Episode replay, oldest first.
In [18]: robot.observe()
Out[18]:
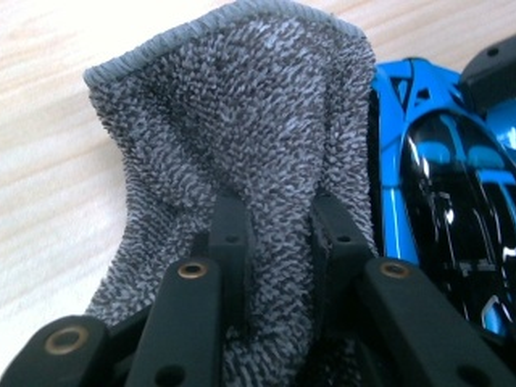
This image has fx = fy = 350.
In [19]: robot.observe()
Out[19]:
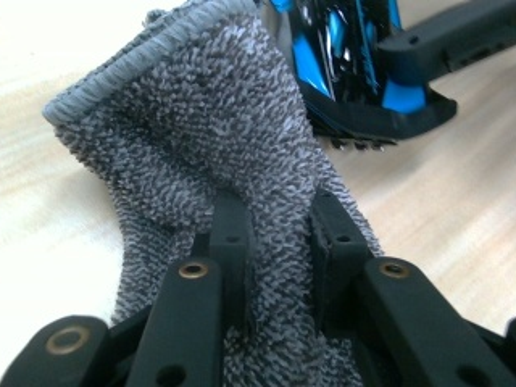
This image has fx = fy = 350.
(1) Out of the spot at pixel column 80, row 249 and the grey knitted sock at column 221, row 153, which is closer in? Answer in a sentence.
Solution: Looking at the spot at pixel column 80, row 249 and the grey knitted sock at column 221, row 153, the camera sits closer to the grey knitted sock at column 221, row 153.
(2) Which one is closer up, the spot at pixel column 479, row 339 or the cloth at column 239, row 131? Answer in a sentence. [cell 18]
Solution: The spot at pixel column 479, row 339 and the cloth at column 239, row 131 differ in depth, and the closer of them is the spot at pixel column 479, row 339.
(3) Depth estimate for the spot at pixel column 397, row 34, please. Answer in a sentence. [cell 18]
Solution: The depth at the spot at pixel column 397, row 34 is 6.7 inches.
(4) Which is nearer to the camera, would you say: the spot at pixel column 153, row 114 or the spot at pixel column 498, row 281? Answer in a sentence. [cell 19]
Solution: Between the spot at pixel column 153, row 114 and the spot at pixel column 498, row 281, the one that comes first in depth is the spot at pixel column 153, row 114.
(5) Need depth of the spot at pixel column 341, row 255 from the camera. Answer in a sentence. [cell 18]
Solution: From where the picture was taken, the spot at pixel column 341, row 255 is about 2.8 inches away.
